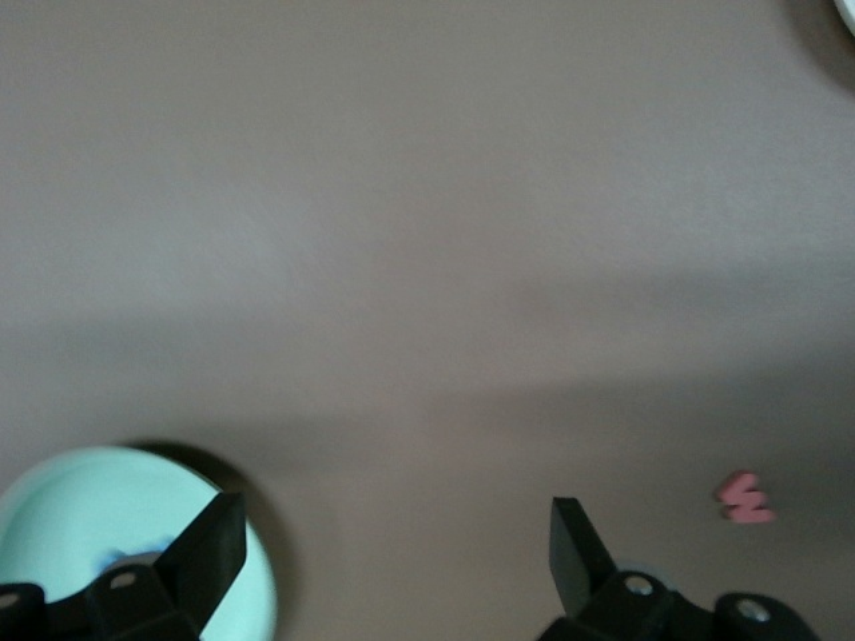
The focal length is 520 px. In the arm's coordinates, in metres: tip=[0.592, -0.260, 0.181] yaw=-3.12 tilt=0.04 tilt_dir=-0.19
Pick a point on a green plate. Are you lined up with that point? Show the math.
Green plate: pixel (80, 534)
Where the gripper would land: (428, 396)
Gap right in the image ≈ -0.251 m
Gap up in the image ≈ -0.101 m
Image right, in the arm's axes = (cos(yaw), sin(yaw)) = (cos(-3.12), sin(-3.12)) = (-1.000, -0.022)
Image up, in the arm's axes = (-sin(yaw), cos(yaw)) = (0.022, -1.000)
Move = gap right * image right + gap up * image up = -0.251 * (-1.000, -0.022) + (-0.101) * (0.022, -1.000) = (0.249, 0.107) m
New position = tip + move = (0.592, -0.260) + (0.249, 0.107) = (0.841, -0.153) m
Distance to move = sqrt(0.249^2 + 0.107^2) = 0.271 m
Lined up (within 0.02 m)? 0.271 >= 0.02, so no
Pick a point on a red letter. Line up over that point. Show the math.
Red letter: pixel (746, 497)
Where the gripper would land: (428, 396)
Gap right in the image ≈ 0.211 m
Gap up in the image ≈ -0.069 m
Image right, in the arm's axes = (cos(yaw), sin(yaw)) = (cos(-3.12), sin(-3.12)) = (-1.000, -0.022)
Image up, in the arm's axes = (-sin(yaw), cos(yaw)) = (0.022, -1.000)
Move = gap right * image right + gap up * image up = 0.211 * (-1.000, -0.022) + (-0.069) * (0.022, -1.000) = (-0.213, 0.064) m
New position = tip + move = (0.592, -0.260) + (-0.213, 0.064) = (0.379, -0.196) m
Distance to move = sqrt((-0.213)^2 + 0.064^2) = 0.222 m
Lined up already (within 0.02 m)? 0.222 >= 0.02, so no
